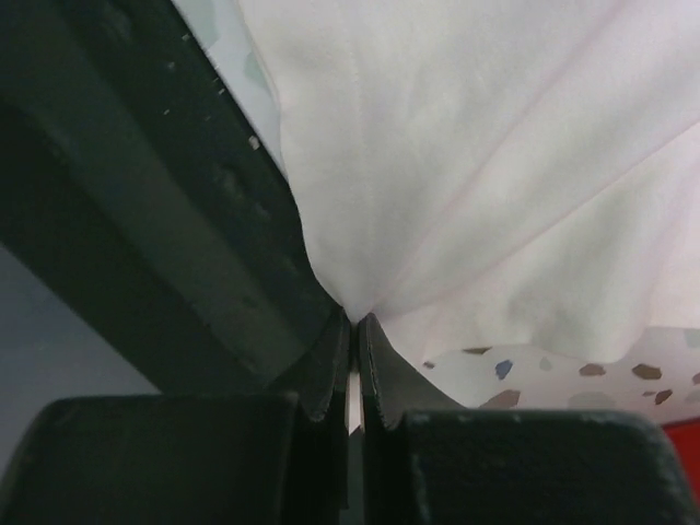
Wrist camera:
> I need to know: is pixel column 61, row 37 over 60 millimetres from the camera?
Yes.
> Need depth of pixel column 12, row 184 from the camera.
That's 149 millimetres.
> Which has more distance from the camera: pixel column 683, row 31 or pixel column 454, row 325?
pixel column 454, row 325
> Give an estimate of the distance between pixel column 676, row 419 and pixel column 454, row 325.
That's roughly 120 millimetres.
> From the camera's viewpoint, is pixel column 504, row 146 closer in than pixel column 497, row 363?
Yes.
